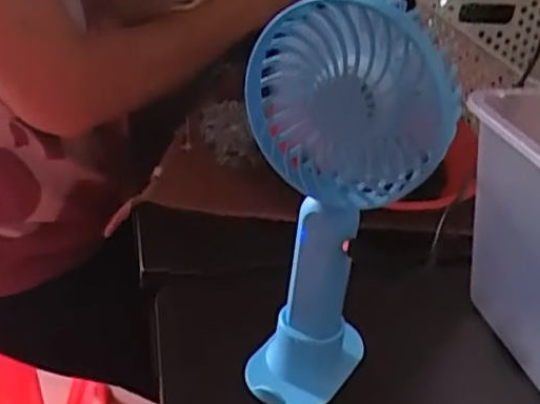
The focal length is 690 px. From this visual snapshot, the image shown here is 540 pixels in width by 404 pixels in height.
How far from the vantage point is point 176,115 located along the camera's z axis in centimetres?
74.9

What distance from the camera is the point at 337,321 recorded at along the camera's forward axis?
400 millimetres

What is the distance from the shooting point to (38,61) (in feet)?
1.97

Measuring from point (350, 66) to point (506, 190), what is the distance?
15.4 cm

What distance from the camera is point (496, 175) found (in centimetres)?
42.4

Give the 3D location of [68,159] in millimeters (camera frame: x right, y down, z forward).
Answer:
(-217, -46, 744)

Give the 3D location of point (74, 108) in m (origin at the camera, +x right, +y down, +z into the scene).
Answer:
(-0.200, -0.095, 0.703)

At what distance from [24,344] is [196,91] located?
0.34 metres

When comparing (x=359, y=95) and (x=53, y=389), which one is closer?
(x=359, y=95)

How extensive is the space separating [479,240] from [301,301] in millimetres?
142

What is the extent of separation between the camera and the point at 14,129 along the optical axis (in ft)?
2.25

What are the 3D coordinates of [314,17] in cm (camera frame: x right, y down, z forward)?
(2.1, -8.9, 33.5)

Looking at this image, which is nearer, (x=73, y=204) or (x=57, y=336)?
(x=57, y=336)

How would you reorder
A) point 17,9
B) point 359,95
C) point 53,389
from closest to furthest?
point 359,95
point 17,9
point 53,389

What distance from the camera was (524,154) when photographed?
15.37 inches

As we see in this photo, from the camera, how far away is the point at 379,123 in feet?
1.09

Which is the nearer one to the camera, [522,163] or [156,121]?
[522,163]

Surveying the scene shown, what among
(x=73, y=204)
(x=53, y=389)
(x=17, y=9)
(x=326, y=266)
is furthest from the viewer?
(x=53, y=389)

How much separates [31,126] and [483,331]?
46.1cm

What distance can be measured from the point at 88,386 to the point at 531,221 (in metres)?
1.08

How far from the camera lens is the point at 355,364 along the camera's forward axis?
0.42 meters

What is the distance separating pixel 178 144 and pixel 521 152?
33.6 centimetres

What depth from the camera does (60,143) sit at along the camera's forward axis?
0.71 m
